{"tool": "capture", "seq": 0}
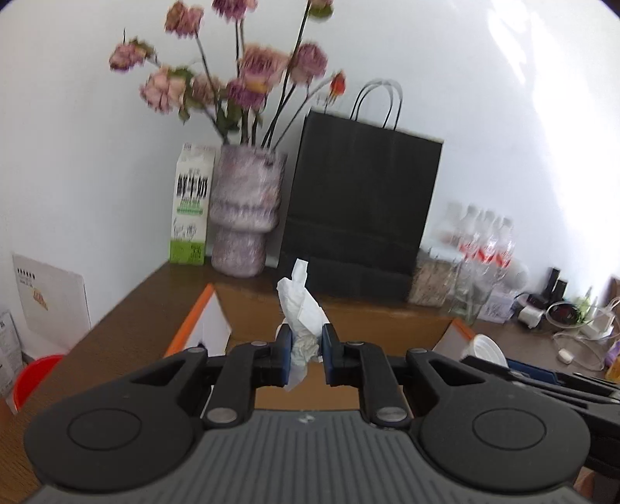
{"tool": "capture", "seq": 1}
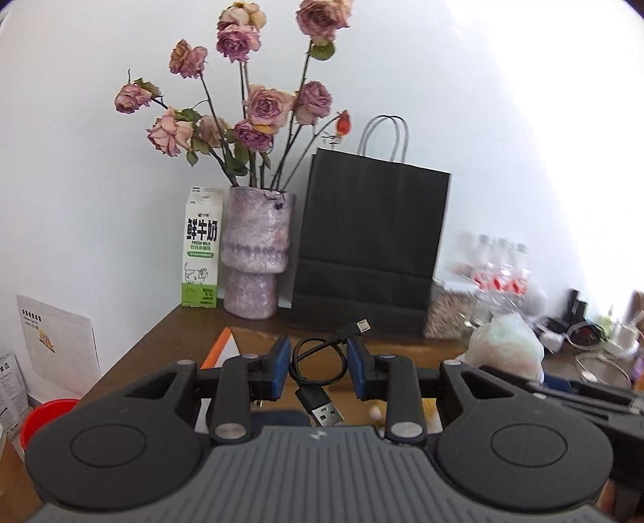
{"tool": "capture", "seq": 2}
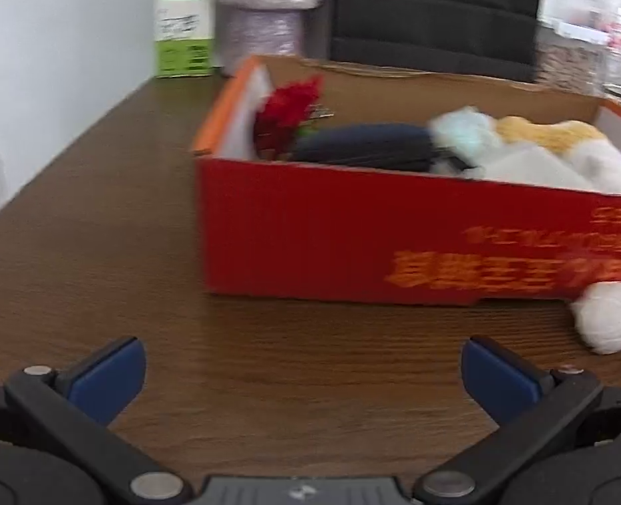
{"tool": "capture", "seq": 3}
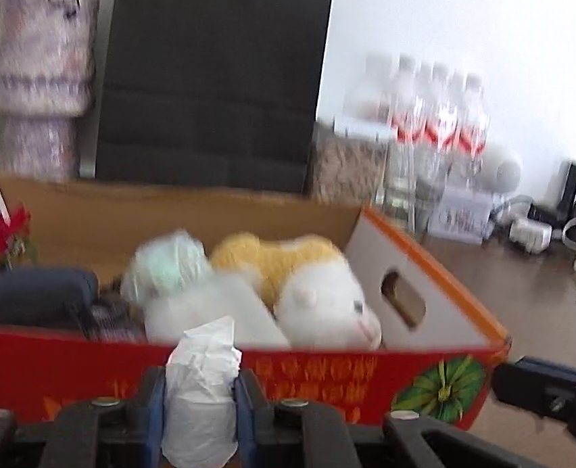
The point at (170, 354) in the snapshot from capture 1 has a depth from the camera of 388mm.
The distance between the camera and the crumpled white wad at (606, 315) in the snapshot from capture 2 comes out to 213mm.
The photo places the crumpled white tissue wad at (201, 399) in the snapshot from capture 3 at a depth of 121mm.
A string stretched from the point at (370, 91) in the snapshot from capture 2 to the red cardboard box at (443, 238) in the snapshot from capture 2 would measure 229mm.
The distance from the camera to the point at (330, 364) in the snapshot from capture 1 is 367mm.
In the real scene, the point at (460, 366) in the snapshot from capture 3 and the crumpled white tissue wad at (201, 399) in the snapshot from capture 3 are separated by 173mm, point to point.
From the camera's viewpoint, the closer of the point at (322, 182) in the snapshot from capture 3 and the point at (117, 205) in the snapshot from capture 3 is the point at (117, 205) in the snapshot from capture 3.
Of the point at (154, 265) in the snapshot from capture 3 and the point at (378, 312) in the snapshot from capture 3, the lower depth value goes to the point at (154, 265) in the snapshot from capture 3.
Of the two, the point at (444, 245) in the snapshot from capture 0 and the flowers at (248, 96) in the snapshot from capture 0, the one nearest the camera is the flowers at (248, 96) in the snapshot from capture 0.
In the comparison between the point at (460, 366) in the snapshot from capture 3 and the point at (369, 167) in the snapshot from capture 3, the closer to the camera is the point at (460, 366) in the snapshot from capture 3.
